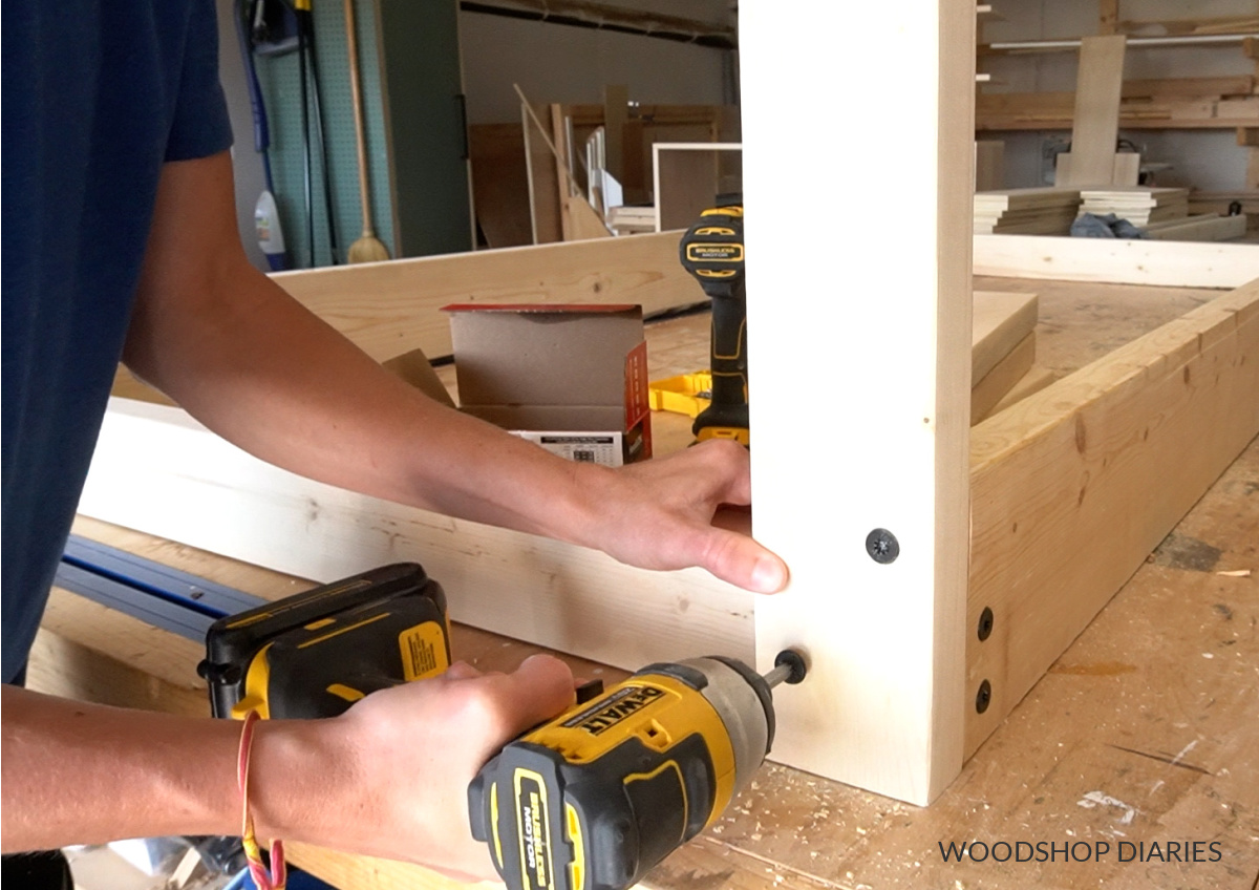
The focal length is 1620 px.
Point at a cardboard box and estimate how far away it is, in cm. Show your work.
Location: (556, 377)
Edge pixels: (451, 329), (649, 417)
Size in the image = √((649 - 451)² + (417 - 329)²) = 217 px
True size ≈ 14.1 cm
Distance = focal length · true size / size in the image = 1620 · 14.1 / 217 = 105.3 cm
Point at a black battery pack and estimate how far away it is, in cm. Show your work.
Location: (328, 645)
Edge pixels: (208, 681), (445, 611)
Size in the image = √((445 - 208)² + (681 - 611)²) = 247 px
True size ≈ 12.6 cm
Distance = focal length · true size / size in the image = 1620 · 12.6 / 247 = 82.6 cm
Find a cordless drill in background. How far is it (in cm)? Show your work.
Location: (729, 317)
Edge pixels: (719, 196), (729, 439)
Size in the image = √((729 - 719)² + (439 - 196)²) = 243 px
True size ≈ 16.1 cm
Distance = focal length · true size / size in the image = 1620 · 16.1 / 243 = 107.3 cm
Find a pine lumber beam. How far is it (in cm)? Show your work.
Location: (377, 530)
Edge pixels: (94, 460), (749, 645)
Size in the image = √((749 - 94)² + (645 - 460)²) = 681 px
True size ≈ 40.8 cm
Distance = focal length · true size / size in the image = 1620 · 40.8 / 681 = 97.1 cm
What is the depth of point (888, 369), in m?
0.73
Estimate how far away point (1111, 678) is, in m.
0.85
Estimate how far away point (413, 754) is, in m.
0.71
